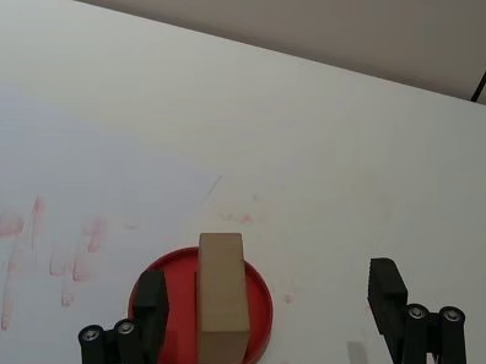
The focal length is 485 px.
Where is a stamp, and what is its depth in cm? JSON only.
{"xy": [221, 296], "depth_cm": 18.9}
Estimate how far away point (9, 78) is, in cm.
33.7
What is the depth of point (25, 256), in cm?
23.8
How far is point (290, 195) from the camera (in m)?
0.299
